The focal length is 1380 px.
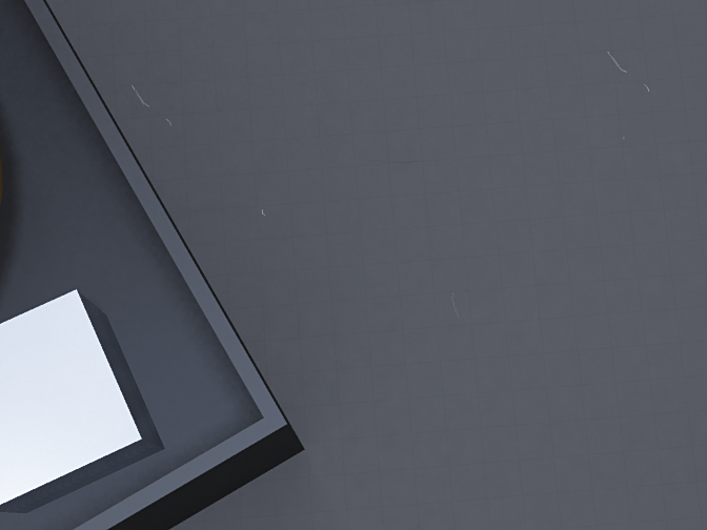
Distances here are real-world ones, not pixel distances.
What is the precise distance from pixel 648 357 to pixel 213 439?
6.36 inches

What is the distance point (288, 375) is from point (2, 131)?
141 millimetres

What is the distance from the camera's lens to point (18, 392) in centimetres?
44.7

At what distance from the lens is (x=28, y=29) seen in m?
0.527

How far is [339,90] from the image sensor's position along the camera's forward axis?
525 mm

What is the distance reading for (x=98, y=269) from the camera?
0.509 m

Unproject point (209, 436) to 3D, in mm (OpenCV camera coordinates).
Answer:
(-52, 62, 497)

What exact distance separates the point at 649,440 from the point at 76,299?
0.210m

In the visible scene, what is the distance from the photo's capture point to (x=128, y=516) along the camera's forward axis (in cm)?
37.7

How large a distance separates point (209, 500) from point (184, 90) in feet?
0.512

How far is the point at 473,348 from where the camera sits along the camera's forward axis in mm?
506

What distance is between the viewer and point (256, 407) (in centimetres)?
49.9

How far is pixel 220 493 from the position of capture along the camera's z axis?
0.473 metres

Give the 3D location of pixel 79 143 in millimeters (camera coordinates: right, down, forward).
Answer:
(-102, -45, 518)

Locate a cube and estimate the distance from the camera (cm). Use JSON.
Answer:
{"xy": [43, 405], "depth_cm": 44.6}
